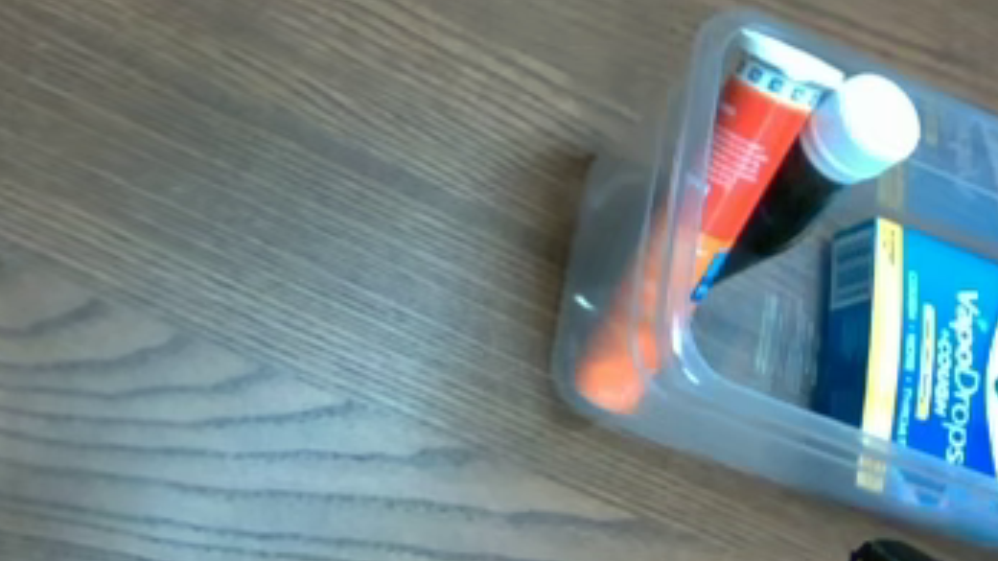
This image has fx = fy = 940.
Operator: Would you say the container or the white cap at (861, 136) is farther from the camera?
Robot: the container
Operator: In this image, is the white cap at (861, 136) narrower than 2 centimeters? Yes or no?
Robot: no
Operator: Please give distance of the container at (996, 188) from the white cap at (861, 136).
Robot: 10.8 centimeters
